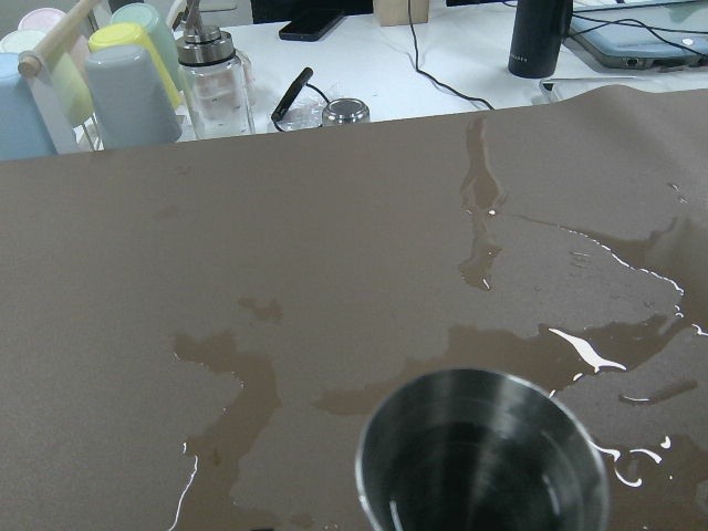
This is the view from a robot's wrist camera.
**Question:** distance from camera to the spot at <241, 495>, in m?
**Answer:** 0.214

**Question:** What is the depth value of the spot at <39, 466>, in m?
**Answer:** 0.228

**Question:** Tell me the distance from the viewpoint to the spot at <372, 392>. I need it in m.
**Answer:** 0.249

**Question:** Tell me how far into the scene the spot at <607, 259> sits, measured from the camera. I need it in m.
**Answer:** 0.311

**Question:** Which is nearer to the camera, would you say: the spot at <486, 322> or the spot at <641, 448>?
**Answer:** spot at <641, 448>

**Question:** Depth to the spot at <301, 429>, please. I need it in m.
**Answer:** 0.235

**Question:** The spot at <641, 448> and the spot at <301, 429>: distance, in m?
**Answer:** 0.149

